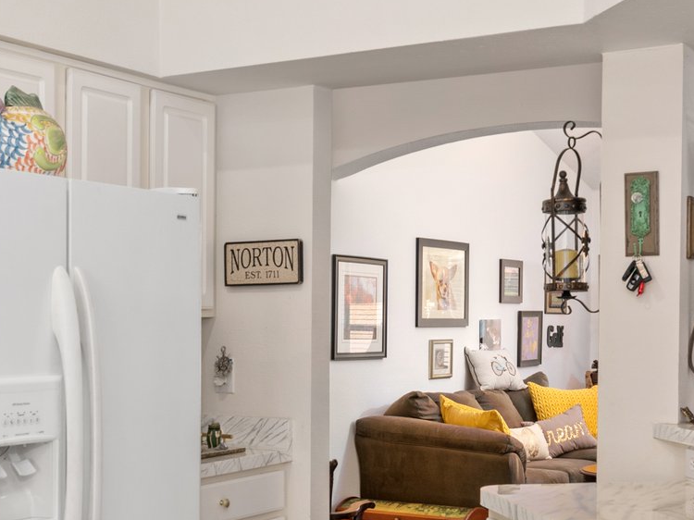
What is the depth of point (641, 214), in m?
3.240
